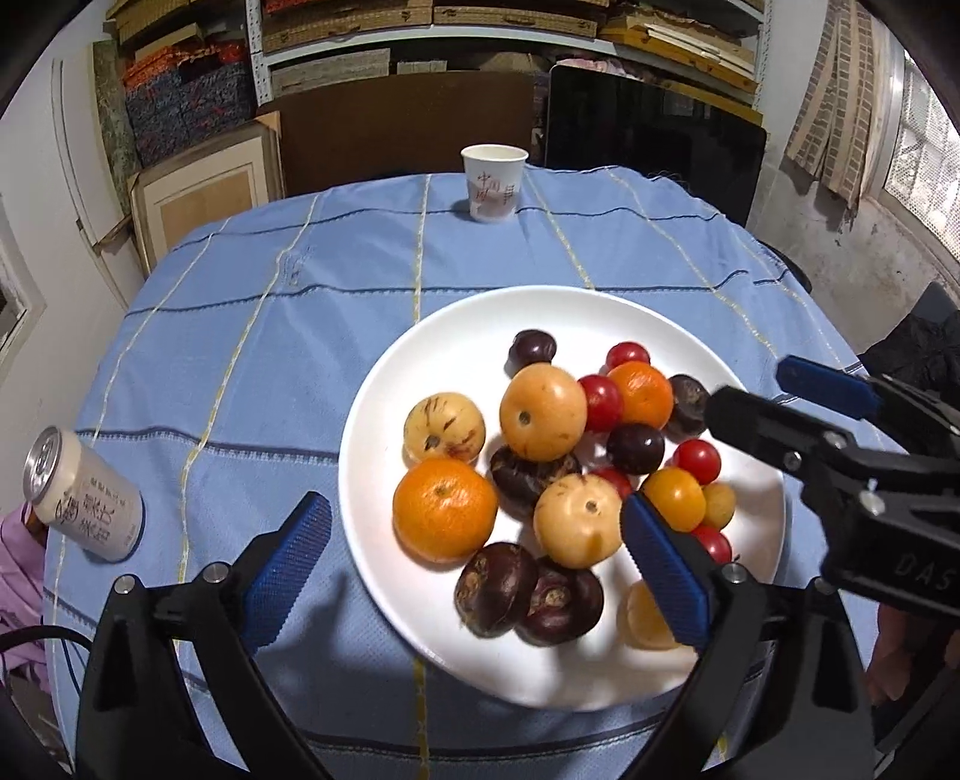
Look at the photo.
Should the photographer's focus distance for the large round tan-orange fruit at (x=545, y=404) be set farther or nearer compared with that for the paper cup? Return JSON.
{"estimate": "nearer"}
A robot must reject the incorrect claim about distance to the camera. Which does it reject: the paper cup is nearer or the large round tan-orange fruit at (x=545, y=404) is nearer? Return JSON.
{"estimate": "the paper cup is nearer"}
